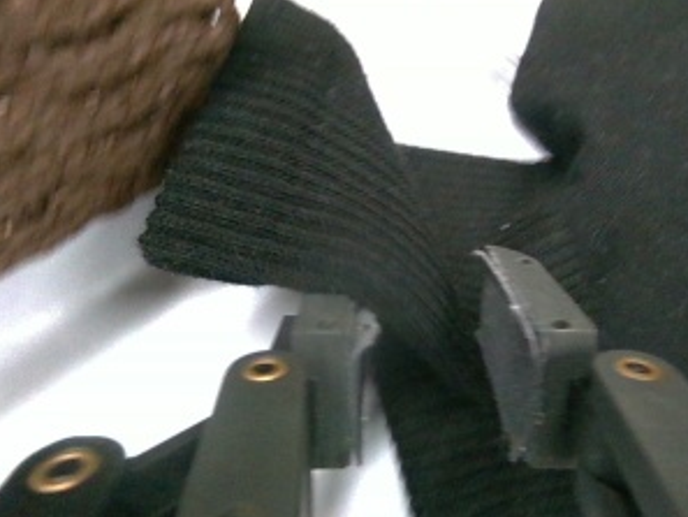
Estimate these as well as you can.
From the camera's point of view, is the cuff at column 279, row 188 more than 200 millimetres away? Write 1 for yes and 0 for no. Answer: 0
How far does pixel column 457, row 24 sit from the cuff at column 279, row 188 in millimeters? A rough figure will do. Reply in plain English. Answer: Straight-line distance, the cuff at column 279, row 188 to pixel column 457, row 24: 105 millimetres.
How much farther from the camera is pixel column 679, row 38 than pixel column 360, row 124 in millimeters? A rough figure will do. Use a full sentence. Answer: Depth-wise, pixel column 679, row 38 exceeds pixel column 360, row 124 by 68 millimetres.
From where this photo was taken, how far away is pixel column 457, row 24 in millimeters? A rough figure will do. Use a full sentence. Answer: Along the camera's viewing axis, pixel column 457, row 24 is 159 millimetres out.
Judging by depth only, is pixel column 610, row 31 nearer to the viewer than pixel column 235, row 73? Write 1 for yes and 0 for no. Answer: 0
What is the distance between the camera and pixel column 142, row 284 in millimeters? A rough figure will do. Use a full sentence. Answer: Pixel column 142, row 284 lies at roughly 118 millimetres from the camera.
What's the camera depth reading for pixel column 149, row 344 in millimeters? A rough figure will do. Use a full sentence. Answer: The depth of pixel column 149, row 344 is 112 millimetres.
